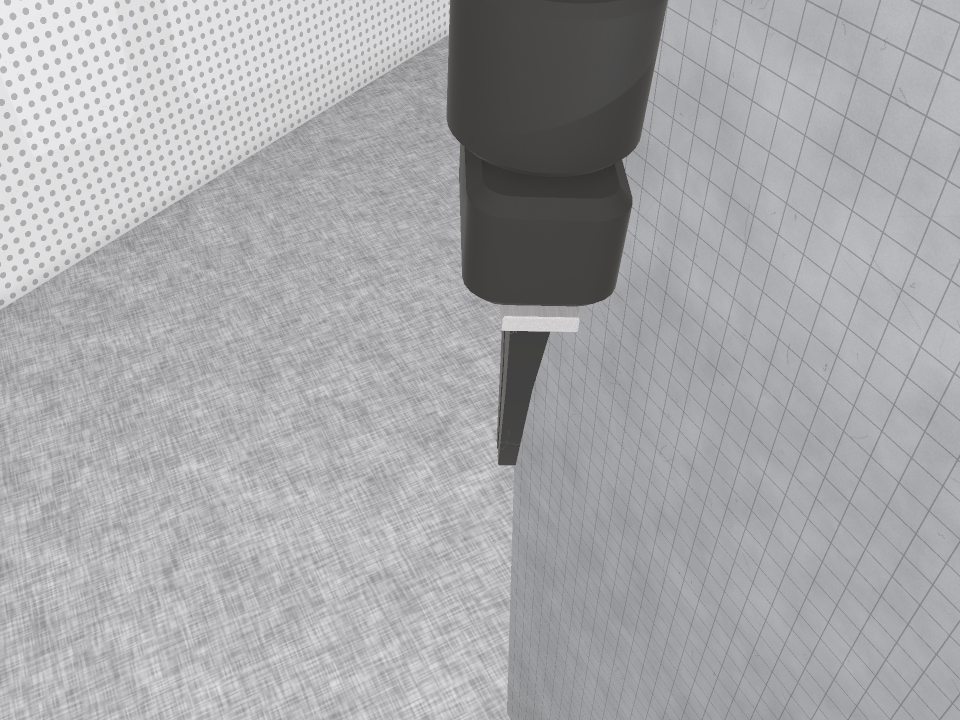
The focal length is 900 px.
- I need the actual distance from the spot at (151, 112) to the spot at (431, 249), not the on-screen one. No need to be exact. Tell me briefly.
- That's roughly 76cm.
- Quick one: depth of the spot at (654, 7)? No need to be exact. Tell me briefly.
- 23cm from the camera.
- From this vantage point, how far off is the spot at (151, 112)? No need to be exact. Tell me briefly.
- 222cm, roughly.
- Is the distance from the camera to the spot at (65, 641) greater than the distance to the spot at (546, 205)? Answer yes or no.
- yes
